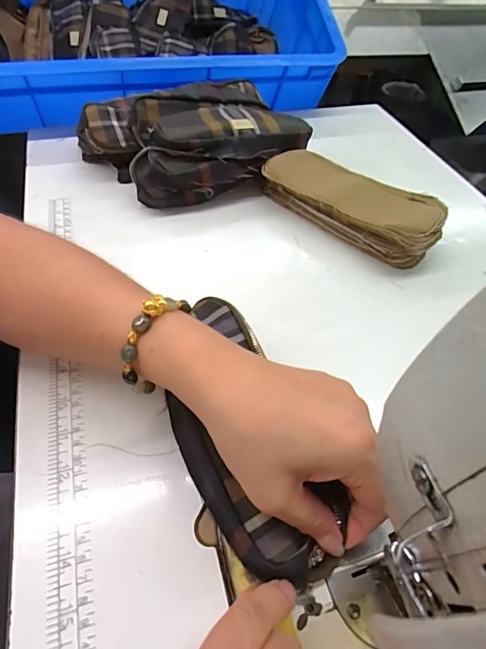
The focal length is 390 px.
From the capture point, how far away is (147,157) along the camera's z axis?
410 mm

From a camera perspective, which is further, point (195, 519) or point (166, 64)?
point (166, 64)

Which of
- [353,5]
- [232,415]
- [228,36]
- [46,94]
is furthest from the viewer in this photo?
[353,5]

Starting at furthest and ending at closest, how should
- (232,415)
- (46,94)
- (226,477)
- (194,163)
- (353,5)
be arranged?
1. (353,5)
2. (46,94)
3. (194,163)
4. (226,477)
5. (232,415)

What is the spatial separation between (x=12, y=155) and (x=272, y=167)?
1.200 feet

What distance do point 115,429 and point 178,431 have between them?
43mm

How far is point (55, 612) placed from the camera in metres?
0.205

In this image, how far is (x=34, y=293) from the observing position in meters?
0.239

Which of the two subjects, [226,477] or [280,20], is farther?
[280,20]

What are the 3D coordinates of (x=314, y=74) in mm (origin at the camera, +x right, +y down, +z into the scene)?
(103, -360, 560)

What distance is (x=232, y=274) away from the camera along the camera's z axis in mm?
394

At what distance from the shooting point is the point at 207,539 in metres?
0.232

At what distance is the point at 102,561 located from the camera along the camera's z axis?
221 mm

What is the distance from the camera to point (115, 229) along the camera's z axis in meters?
0.408

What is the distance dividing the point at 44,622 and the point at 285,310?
11.53 inches

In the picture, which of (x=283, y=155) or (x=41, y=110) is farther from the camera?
(x=41, y=110)

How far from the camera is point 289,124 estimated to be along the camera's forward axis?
45.0cm

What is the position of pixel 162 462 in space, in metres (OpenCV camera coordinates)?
(-0.054, 0.092, 0.258)

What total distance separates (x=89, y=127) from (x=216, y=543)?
419 millimetres

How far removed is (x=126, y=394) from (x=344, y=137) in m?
0.481

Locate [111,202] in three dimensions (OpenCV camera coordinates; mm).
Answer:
(-146, -136, 432)

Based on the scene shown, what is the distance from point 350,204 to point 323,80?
0.971 feet

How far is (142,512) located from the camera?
0.239m
